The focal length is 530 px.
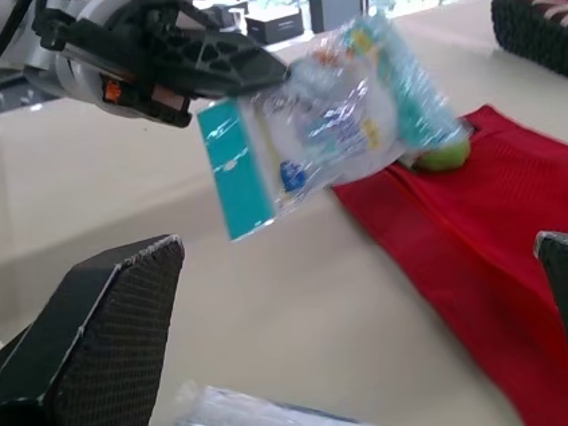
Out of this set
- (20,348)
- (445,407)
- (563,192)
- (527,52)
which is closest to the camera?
(20,348)

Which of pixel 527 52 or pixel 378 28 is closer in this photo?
pixel 378 28

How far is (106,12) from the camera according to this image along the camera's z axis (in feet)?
0.920

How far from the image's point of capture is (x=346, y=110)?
0.253 meters

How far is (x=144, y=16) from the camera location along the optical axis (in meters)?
0.280

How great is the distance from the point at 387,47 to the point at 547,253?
189 mm

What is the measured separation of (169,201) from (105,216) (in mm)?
52

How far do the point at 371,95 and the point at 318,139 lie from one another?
3.5cm

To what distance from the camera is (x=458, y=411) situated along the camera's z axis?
0.758ft

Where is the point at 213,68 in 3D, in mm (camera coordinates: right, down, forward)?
(-35, -71, 261)

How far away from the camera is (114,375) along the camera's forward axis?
70 millimetres

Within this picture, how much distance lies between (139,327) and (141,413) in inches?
0.49

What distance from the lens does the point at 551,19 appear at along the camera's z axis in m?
0.528

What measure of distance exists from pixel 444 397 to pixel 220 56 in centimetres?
19.6

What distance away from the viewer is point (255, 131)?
0.257 meters

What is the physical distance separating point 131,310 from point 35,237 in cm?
38.0

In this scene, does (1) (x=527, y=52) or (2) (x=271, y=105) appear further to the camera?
(1) (x=527, y=52)

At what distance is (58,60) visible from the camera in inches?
11.79

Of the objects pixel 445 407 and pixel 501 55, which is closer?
pixel 445 407

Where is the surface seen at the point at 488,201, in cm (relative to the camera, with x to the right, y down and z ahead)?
(14.0, -0.8, 35.5)

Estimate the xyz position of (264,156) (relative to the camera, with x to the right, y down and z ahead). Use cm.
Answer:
(-0.9, -2.8, 25.3)

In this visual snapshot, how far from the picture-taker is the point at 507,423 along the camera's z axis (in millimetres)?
222

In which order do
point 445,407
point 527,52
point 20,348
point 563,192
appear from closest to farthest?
point 20,348, point 445,407, point 563,192, point 527,52
